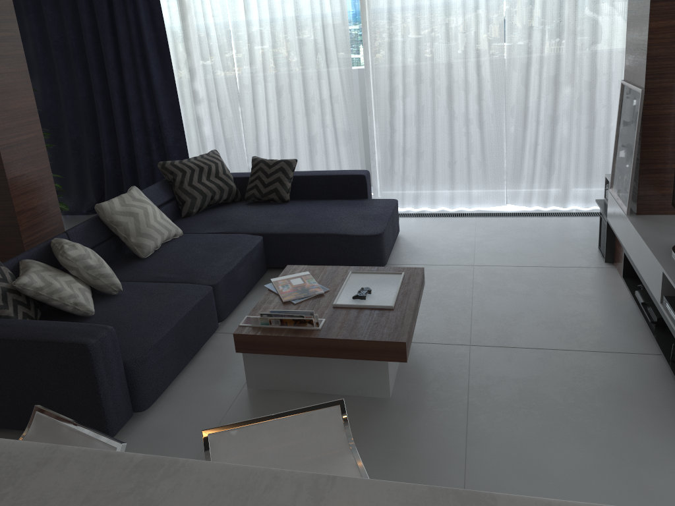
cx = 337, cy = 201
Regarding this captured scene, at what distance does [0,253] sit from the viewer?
450 centimetres

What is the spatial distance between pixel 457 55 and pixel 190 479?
14.1ft

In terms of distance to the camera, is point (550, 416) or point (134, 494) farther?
point (550, 416)

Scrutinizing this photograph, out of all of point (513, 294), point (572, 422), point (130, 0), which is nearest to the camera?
point (572, 422)

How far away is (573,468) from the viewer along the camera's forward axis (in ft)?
7.13

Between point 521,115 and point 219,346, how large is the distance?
123 inches

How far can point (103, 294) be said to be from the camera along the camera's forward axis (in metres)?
3.29

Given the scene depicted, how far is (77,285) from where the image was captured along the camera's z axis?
3.07m

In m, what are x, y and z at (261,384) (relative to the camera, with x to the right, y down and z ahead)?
(-0.37, 0.89, 2.82)

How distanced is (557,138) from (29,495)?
4542 millimetres

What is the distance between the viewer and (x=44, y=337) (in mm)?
2458

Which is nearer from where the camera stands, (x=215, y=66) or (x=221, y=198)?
(x=221, y=198)

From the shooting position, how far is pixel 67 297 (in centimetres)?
294

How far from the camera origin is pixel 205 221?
4454mm

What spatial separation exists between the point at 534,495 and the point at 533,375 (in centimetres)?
76

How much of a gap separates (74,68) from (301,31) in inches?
91.5

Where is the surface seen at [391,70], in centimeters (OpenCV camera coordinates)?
(46, -111, 496)

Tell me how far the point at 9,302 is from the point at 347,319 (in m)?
1.61

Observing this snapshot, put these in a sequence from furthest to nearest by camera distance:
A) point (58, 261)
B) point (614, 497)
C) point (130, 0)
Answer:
point (130, 0)
point (58, 261)
point (614, 497)

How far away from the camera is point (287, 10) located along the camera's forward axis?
514 cm

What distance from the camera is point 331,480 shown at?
1192 mm

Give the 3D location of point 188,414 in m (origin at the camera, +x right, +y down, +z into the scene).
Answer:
(-0.69, 0.99, 2.68)

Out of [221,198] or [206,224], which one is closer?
[206,224]
